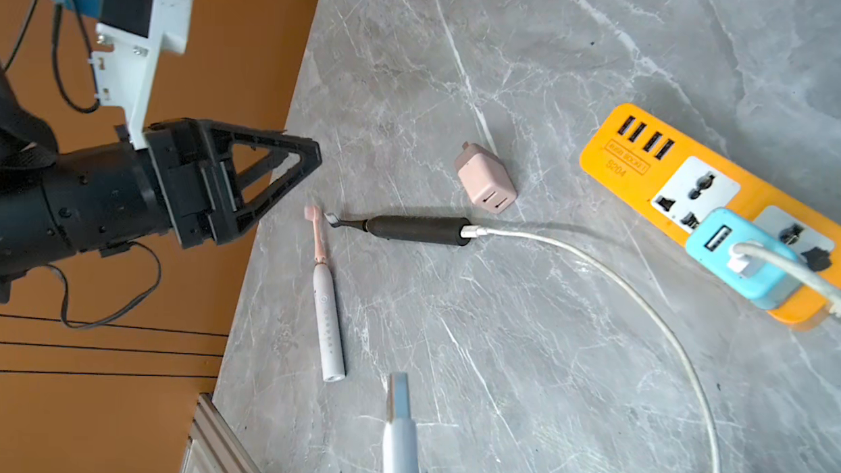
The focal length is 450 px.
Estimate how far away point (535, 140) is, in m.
0.39
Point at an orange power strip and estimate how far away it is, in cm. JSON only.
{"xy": [632, 153], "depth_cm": 29.5}
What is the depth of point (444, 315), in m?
0.43
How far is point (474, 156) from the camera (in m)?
0.38
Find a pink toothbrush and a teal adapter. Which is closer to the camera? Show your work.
Pink toothbrush: pixel (329, 309), depth ≈ 53.9 cm
Teal adapter: pixel (712, 242), depth ≈ 21.6 cm
Compare the depths: 21.6 < 53.9
Closer: teal adapter
